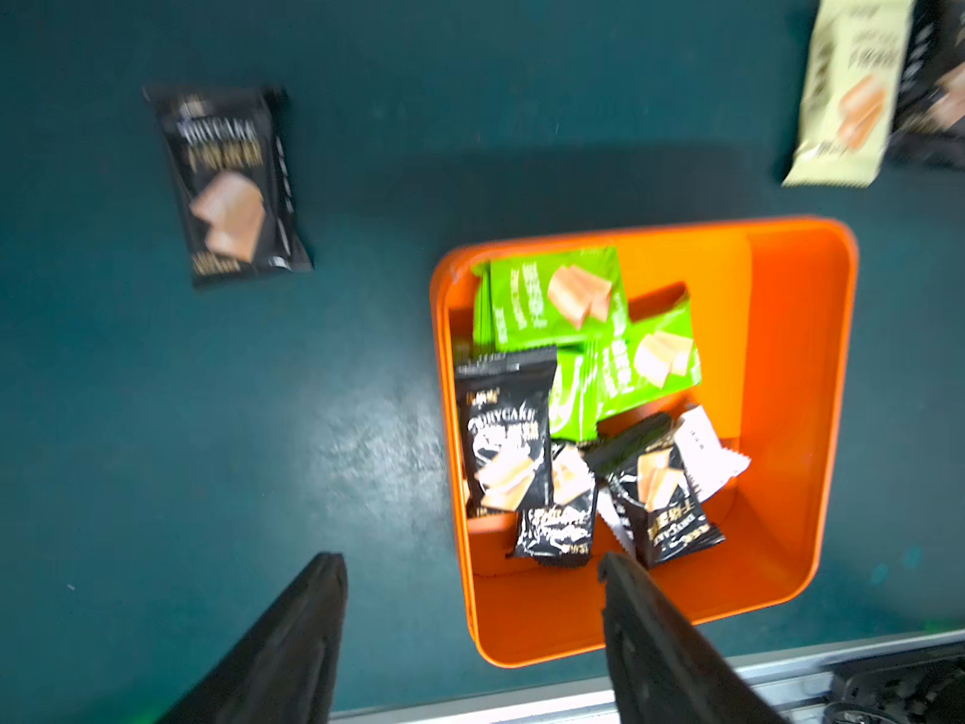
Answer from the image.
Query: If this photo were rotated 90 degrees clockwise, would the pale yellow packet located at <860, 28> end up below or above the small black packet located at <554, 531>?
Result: below
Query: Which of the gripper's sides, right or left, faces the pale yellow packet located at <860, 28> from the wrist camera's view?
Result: right
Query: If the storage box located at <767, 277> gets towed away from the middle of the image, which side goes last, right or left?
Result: left
